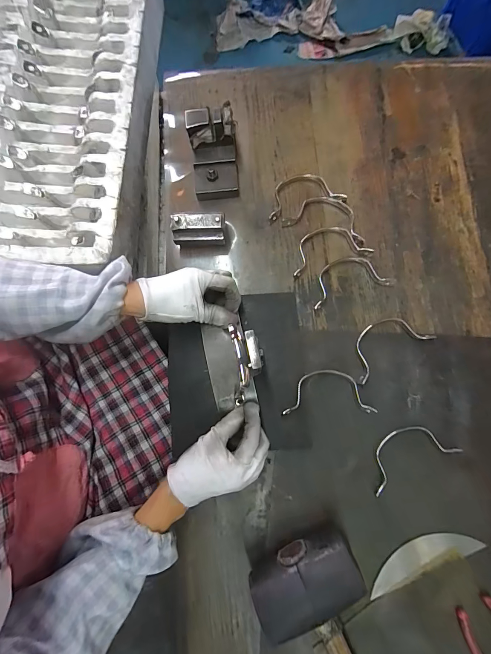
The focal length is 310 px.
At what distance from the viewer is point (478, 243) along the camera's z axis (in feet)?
1.528

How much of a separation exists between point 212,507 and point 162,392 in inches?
6.84

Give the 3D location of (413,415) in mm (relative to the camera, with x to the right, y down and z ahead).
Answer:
(220, 116, 412)

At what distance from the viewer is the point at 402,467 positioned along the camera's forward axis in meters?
0.398

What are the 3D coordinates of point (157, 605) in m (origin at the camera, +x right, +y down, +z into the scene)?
(-0.274, 0.870, 0.981)

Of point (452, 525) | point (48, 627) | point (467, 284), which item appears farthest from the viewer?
point (467, 284)

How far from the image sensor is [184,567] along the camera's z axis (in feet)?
1.315

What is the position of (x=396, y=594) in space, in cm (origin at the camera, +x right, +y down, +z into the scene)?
(18.2, 32.3, 38.0)

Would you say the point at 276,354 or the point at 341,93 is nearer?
the point at 276,354

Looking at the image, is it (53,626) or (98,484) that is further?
(98,484)

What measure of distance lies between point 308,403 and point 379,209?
12.13 inches

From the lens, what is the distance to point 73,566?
1.075 ft

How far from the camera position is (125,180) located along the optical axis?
445mm

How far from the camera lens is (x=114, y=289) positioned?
0.341 meters

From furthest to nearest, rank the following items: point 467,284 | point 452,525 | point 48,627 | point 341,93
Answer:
point 341,93 > point 467,284 > point 452,525 > point 48,627

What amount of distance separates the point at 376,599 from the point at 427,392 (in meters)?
0.259

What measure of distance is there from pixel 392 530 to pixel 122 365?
0.429m

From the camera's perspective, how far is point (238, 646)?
0.375m

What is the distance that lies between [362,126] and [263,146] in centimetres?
16.1

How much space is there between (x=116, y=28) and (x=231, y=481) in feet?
2.178

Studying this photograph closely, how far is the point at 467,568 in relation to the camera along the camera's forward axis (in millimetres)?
381

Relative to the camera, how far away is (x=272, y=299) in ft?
1.459

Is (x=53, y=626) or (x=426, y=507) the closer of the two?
(x=53, y=626)
